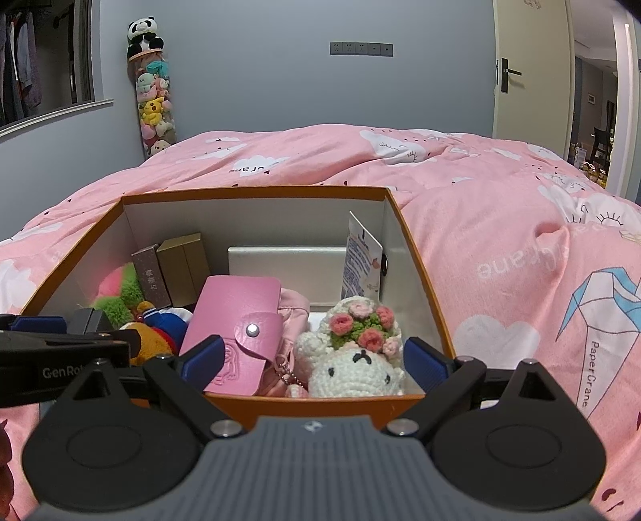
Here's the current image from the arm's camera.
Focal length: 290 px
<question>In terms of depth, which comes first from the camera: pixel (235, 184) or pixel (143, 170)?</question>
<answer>Pixel (235, 184).</answer>
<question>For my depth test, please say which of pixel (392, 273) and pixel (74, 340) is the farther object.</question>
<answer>Pixel (392, 273).</answer>
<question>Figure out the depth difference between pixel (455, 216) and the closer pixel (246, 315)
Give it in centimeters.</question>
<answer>About 10 centimeters.</answer>
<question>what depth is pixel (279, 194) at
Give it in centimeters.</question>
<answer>About 29 centimeters.</answer>
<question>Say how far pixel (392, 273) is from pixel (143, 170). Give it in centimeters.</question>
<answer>About 76 centimeters.</answer>
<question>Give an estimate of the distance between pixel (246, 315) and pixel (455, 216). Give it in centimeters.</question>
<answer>About 26 centimeters.</answer>
